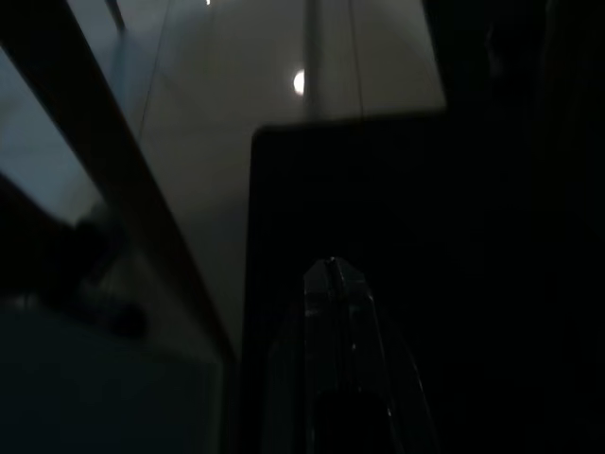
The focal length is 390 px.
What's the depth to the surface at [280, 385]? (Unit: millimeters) 71 mm
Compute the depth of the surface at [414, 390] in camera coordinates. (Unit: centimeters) 7.0 cm
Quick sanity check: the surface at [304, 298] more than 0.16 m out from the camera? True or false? false
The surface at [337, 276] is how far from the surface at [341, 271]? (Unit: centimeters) 0.2 cm
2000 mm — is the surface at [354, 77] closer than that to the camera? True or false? true
